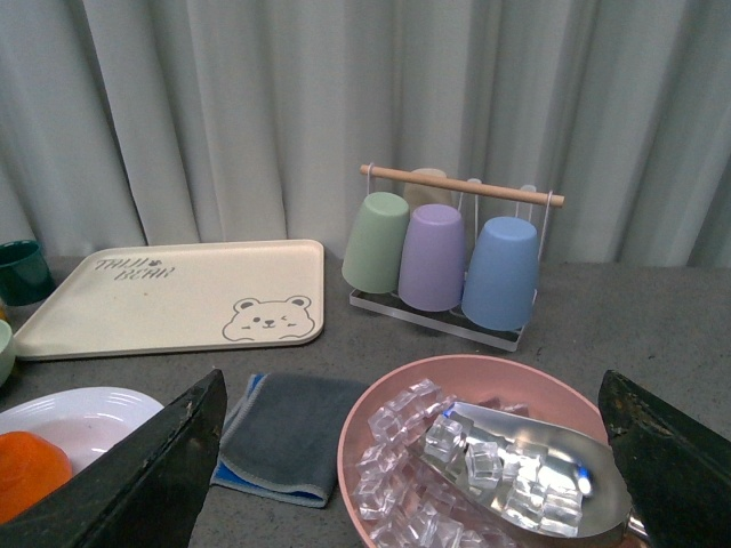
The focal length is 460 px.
To hold on to the orange @ (34, 467) with a single half-width crop, which side should I cut away, left or right? Answer: Right.
From which side should air be blown at the orange @ (34, 467) to move it toward the photo's middle, left or right? Answer: Left.
